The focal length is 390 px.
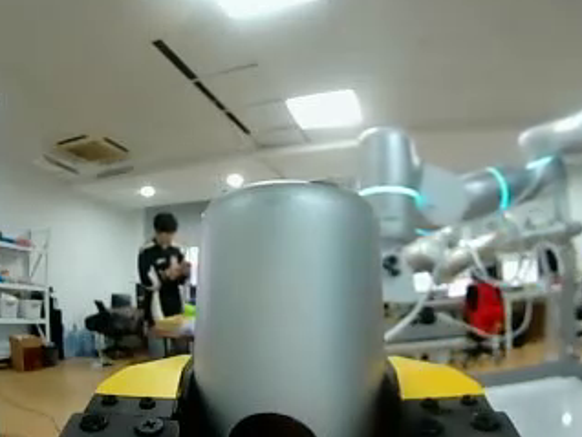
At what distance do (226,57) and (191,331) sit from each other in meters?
1.902

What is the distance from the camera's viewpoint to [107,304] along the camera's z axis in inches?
202.85

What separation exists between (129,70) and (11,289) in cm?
324.8

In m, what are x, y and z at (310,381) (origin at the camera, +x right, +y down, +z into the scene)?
(0.004, 0.035, 0.078)

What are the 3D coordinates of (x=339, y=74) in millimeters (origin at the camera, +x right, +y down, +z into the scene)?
(385, -1144, 2911)

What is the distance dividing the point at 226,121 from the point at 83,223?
2.940m

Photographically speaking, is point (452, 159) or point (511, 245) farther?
point (452, 159)

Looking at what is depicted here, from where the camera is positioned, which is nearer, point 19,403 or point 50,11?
point 50,11

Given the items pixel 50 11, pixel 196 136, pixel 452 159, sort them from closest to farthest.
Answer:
pixel 50 11
pixel 196 136
pixel 452 159

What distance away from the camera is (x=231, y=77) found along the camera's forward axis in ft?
9.514

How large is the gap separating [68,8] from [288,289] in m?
2.627

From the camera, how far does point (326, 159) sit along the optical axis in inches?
181.35

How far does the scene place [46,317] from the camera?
403.9cm

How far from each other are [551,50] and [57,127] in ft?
15.170

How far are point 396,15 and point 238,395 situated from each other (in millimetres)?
2635

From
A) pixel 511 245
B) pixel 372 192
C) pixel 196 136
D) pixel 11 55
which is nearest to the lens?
pixel 372 192

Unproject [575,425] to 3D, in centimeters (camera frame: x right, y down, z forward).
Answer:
(37.5, 28.5, 35.8)

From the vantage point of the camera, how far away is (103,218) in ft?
17.646

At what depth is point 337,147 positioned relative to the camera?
4.288 m

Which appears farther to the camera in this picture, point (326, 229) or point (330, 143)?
point (330, 143)

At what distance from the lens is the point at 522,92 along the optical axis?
3034mm

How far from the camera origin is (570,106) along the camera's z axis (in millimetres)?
3198

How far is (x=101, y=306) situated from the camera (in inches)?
185.23
